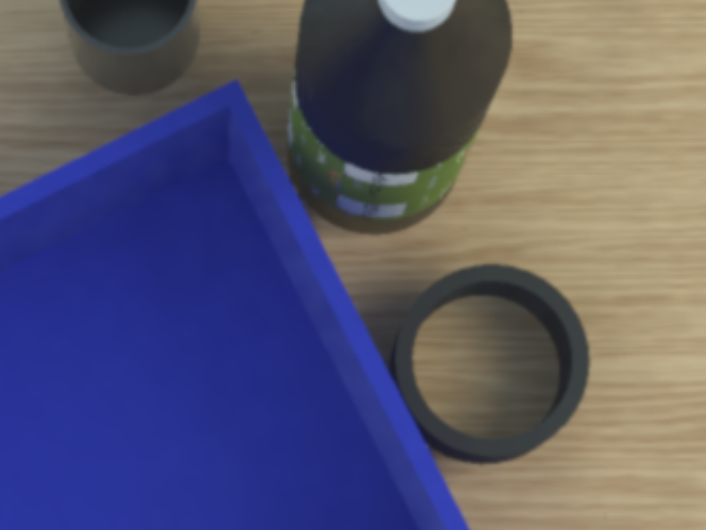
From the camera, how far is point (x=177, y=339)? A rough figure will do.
Point (x=177, y=339) sits about 1.3m away.
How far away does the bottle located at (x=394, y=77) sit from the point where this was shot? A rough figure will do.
Approximately 1.0m.
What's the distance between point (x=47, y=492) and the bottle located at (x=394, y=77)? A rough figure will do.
Roughly 0.3m.
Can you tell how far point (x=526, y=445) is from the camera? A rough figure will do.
Approximately 1.2m.
